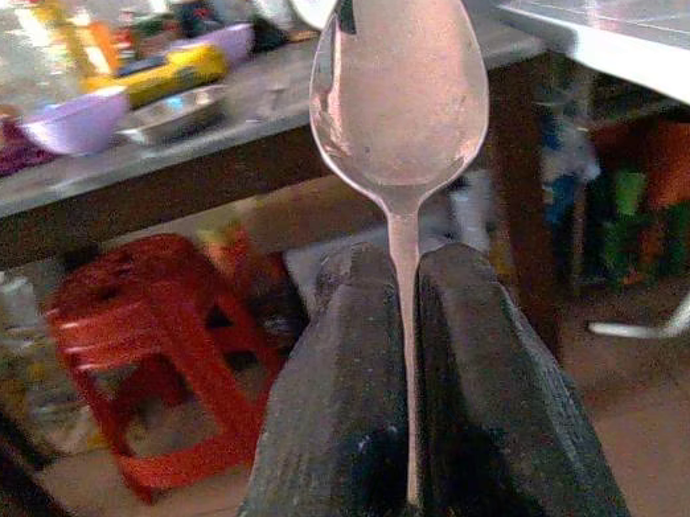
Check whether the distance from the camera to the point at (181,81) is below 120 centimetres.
yes

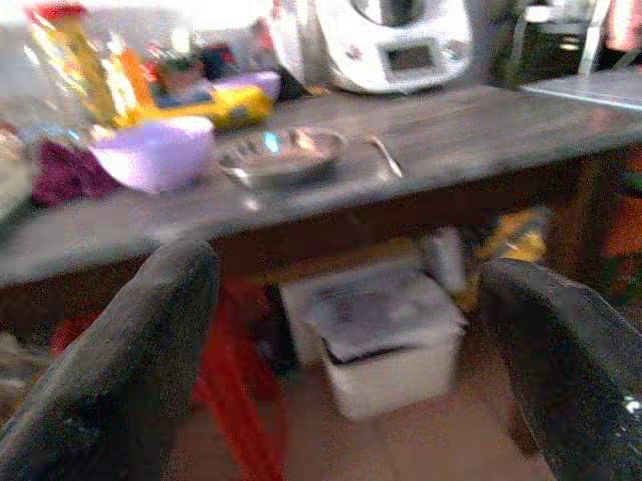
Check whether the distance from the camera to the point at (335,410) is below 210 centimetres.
yes

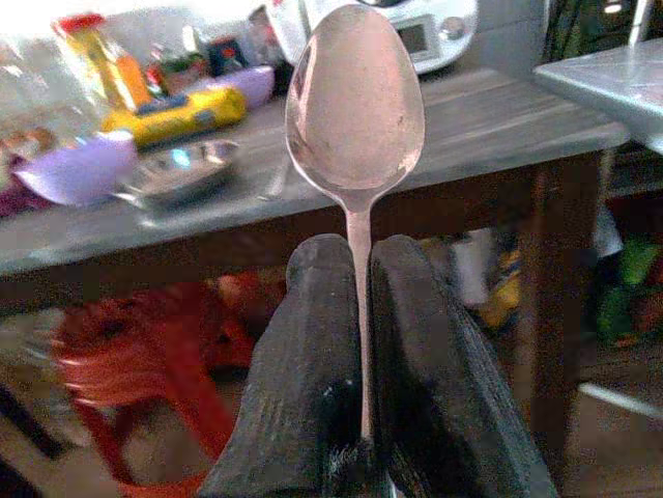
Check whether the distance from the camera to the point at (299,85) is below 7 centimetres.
no

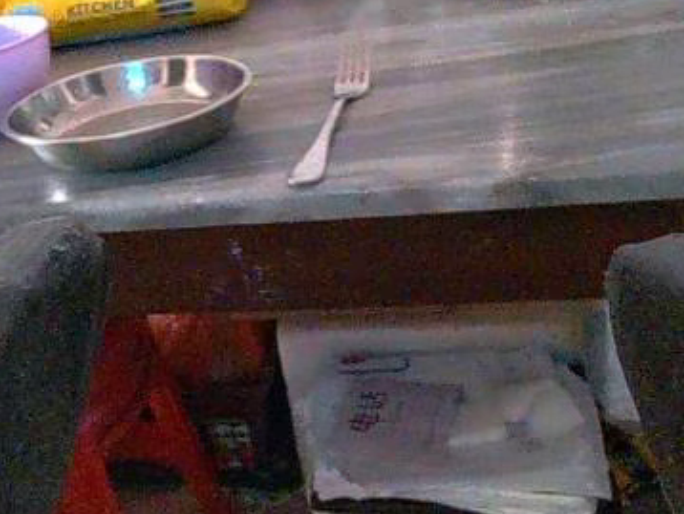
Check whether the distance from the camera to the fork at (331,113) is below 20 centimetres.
no

